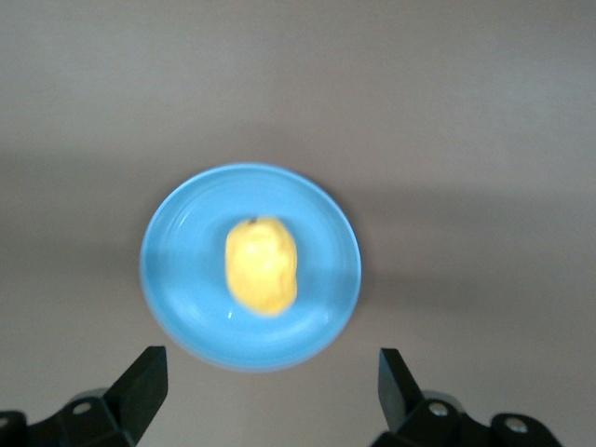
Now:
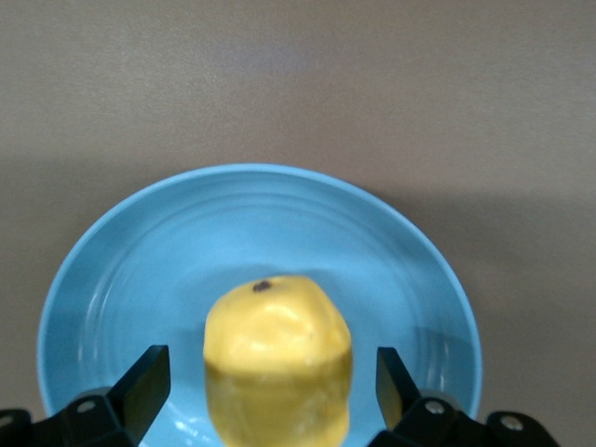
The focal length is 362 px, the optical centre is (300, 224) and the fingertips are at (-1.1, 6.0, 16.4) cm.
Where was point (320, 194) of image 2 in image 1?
[283, 180]
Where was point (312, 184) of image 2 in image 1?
[279, 175]
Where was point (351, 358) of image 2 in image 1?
[295, 256]
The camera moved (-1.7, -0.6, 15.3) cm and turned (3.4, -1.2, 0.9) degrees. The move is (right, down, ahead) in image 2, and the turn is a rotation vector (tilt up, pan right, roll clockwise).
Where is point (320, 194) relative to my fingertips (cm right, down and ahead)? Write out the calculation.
Same point in image 1: (283, 180)
Lens distortion: small
With the camera's turn undone = (283, 180) rotated by (-3.4, 1.2, -0.9) degrees = (290, 202)
Parallax in x = 290 - 320 = -30 px
Pixels from centre = 290 - 300 = -10 px
Depth = (focal length * move right - pixels from centre * move ahead) / parallax = (362 * (-1.7) - (-10) * 15.3) / (-30) = (-615.4 - (-153)) / (-30) = -462.4 / (-30) = 15.4 cm
Right of the camera = (x - centre x) * depth / focal length = (320 - 300) * 15.4 / 362 = 0.9 cm
Down from the camera = (y - centre y) * depth / focal length = (194 - 224) * 15.4 / 362 = -1.3 cm
From the fingertips = (right, down, depth) - fingertips = (0.9, -1.3, 15.4) - (-1.1, 6.0, 16.4) = (2.0, -7.3, -1.0) cm
Between the fingers? no
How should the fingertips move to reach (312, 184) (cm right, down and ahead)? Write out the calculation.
Same point in image 1: (279, 175)
Lens distortion: small
With the camera's turn undone = (279, 175) rotated by (-3.4, 1.2, -0.9) degrees = (286, 197)
Parallax in x = 286 - 312 = -26 px
Pixels from centre = 286 - 300 = -14 px
Depth = (focal length * move right - pixels from centre * move ahead) / parallax = (362 * (-1.7) - (-14) * 15.3) / (-26) = (-615.4 - (-214.2)) / (-26) = -401.2 / (-26) = 15.4 cm
Right of the camera = (x - centre x) * depth / focal length = (312 - 300) * 15.4 / 362 = 0.5 cm
Down from the camera = (y - centre y) * depth / focal length = (184 - 224) * 15.4 / 362 = -1.7 cm
From the fingertips = (right, down, depth) - fingertips = (0.5, -1.7, 15.4) - (-1.1, 6.0, 16.4) = (1.6, -7.7, -1.0) cm
Between the fingers? no
